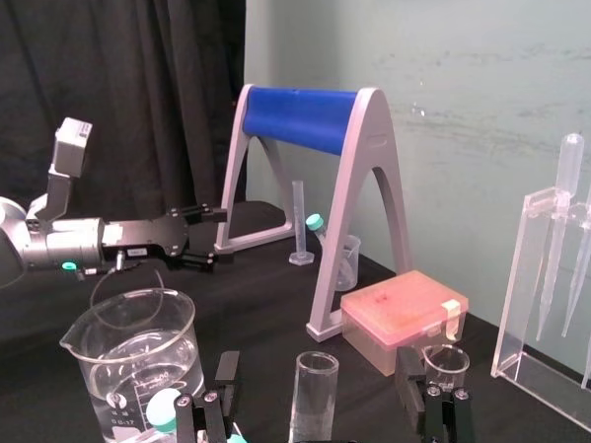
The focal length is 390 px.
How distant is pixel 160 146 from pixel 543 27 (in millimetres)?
892

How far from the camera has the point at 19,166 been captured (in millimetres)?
1129

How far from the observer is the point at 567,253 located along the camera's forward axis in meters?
0.600

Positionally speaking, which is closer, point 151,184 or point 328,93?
point 328,93

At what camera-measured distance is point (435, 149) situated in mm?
796

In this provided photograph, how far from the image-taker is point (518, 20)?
602 millimetres

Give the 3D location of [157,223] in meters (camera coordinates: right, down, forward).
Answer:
(-0.167, 0.003, 0.470)

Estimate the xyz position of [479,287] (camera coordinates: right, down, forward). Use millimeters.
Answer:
(371, 134, 781)

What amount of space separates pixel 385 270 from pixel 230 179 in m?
0.287

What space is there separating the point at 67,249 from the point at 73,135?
138mm

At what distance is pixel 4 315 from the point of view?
1.734ft

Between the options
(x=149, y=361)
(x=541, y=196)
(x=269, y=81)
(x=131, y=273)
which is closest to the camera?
(x=149, y=361)

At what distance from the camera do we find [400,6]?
78.7cm

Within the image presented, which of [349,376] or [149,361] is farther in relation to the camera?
[349,376]

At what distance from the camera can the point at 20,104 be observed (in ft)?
3.534

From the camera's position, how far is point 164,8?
937 mm

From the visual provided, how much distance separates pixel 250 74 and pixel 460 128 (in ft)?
3.015

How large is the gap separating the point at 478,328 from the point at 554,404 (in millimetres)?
121

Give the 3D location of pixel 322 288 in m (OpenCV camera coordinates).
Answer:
(0.030, 0.076, 0.438)

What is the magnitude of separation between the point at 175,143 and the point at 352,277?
2.380ft

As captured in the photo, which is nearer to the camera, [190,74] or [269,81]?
[190,74]

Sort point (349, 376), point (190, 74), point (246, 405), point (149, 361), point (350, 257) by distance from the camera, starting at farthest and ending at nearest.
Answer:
point (190, 74), point (350, 257), point (349, 376), point (246, 405), point (149, 361)

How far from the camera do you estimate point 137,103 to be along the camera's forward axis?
3.620ft
